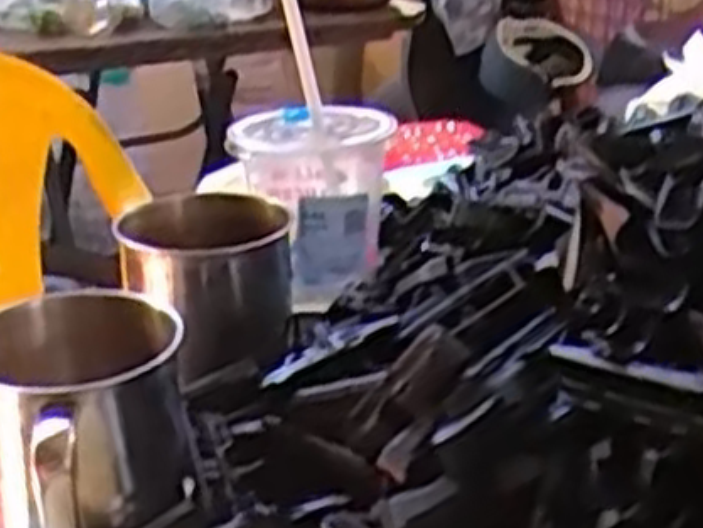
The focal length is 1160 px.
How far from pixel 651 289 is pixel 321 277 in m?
0.262

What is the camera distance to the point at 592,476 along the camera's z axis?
1.338 feet

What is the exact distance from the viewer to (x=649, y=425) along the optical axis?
408 millimetres

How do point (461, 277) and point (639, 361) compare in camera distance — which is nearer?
point (639, 361)

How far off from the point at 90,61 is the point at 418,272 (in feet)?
4.266

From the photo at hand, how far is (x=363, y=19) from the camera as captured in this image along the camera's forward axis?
2061mm

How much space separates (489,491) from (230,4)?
1632 mm

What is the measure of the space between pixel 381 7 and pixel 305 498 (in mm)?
1733

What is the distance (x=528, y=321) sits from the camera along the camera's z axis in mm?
467

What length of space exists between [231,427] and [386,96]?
2.362 meters

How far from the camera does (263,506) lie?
0.482 meters

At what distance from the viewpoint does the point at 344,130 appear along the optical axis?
2.147ft

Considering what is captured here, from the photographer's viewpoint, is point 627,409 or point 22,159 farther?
point 22,159

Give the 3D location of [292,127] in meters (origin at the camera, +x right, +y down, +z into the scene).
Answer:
(-0.034, -0.079, 0.665)

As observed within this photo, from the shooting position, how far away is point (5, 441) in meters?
0.461

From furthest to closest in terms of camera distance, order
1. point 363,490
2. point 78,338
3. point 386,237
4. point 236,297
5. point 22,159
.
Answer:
point 22,159, point 386,237, point 236,297, point 78,338, point 363,490

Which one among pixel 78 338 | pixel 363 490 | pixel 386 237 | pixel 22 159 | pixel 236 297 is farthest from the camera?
pixel 22 159

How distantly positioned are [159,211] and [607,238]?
0.897 feet

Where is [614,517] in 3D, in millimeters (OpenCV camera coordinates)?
(85, 82, 387)

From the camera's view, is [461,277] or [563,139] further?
[563,139]

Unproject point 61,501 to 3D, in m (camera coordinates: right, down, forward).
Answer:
(-0.110, 0.090, 0.444)

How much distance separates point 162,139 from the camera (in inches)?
94.63

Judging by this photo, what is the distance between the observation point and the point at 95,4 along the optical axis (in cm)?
193.9
